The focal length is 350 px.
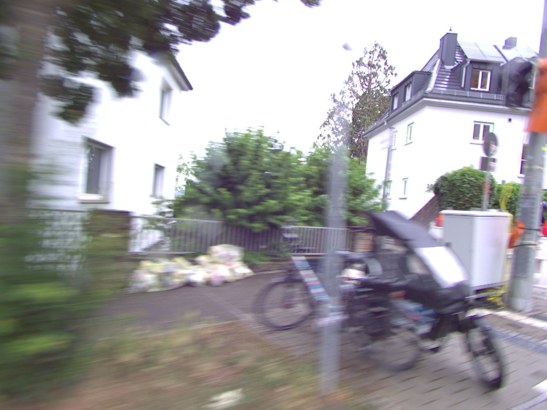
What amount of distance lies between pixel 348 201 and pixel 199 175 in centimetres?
372

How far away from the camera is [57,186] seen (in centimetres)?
194

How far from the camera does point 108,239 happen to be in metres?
2.40

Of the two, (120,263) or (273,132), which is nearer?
(120,263)

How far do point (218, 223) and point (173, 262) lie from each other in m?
1.14

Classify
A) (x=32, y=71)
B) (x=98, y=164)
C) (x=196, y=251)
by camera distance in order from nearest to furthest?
1. (x=32, y=71)
2. (x=196, y=251)
3. (x=98, y=164)

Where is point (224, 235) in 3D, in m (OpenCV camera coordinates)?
(-0.95, 0.57, 6.75)

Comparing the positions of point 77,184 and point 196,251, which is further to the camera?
point 77,184

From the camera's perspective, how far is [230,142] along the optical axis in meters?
7.34

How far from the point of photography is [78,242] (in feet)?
6.90

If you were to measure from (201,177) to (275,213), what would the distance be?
5.36 ft

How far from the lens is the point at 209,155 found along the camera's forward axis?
24.2 ft

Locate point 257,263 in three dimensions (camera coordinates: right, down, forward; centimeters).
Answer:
(-30, 110, 678)

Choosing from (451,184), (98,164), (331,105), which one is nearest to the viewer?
(331,105)

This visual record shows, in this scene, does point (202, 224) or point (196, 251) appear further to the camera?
point (202, 224)

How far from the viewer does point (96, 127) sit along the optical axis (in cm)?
799

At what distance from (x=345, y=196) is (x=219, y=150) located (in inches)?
144

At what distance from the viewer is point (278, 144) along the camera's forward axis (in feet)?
25.1

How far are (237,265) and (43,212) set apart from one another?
4753 millimetres

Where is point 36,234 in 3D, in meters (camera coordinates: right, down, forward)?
(-1.24, 0.15, 1.77)

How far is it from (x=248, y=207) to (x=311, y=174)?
238 cm

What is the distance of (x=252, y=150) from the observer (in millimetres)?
7434

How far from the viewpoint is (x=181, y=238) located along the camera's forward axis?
614 cm
